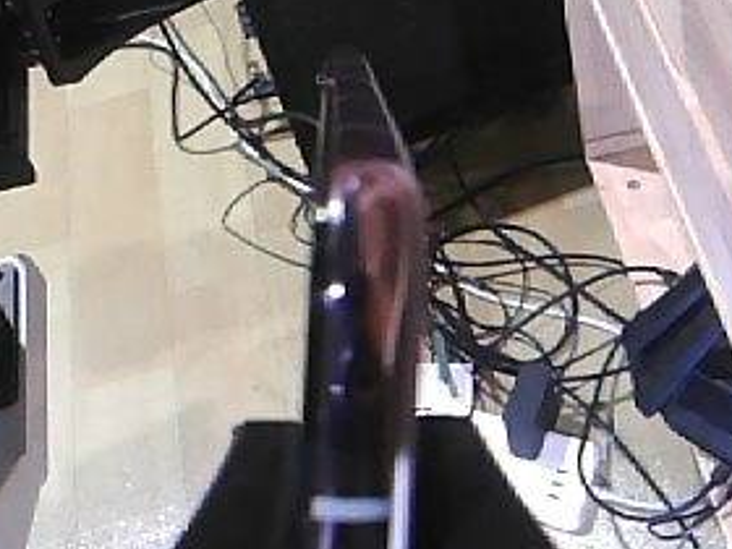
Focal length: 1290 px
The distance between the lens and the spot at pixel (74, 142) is 178.8 centimeters.
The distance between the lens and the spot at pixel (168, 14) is 44.5 centimeters.
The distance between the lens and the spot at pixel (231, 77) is 180.2 centimeters.
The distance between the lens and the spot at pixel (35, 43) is 42.0 centimeters.
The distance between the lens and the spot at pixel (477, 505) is 10.0 centimeters.
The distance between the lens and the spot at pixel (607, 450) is 131.6 centimeters.
